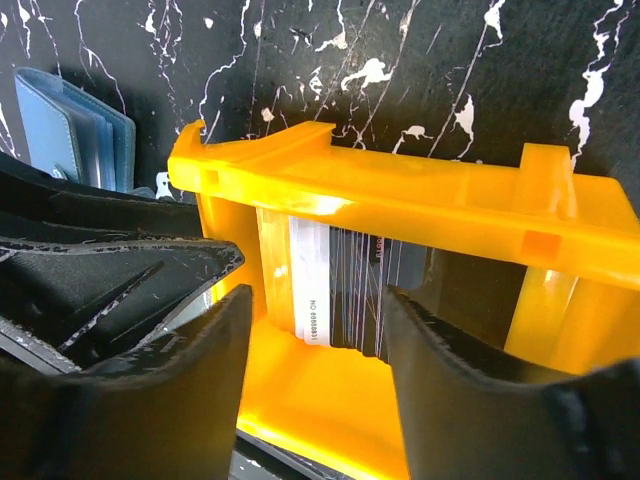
range to the spot at [85, 374] = 67 mm
dist the spot at [616, 137] to the spot at [495, 313] = 84 mm
depth to the spot at [495, 313] = 176 mm
the spot at [274, 99] distance from the spot at [390, 345] = 122 mm
sensor-to-spot at [390, 345] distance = 139 mm
measured depth of the spot at [274, 99] = 182 mm
